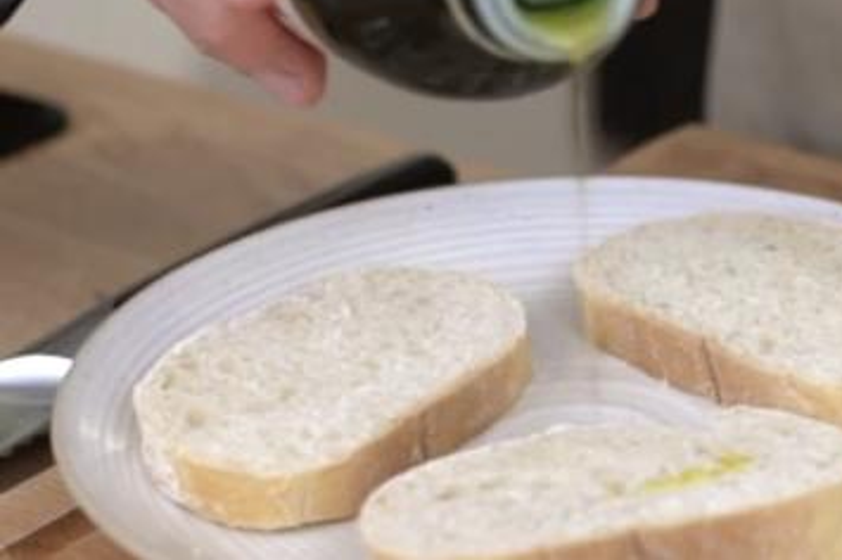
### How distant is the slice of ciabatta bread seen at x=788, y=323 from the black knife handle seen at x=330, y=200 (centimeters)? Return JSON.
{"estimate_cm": 16.8}

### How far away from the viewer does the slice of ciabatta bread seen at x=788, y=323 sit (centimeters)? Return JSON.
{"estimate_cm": 87.5}

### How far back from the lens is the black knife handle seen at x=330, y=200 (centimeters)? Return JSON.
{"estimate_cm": 98.7}

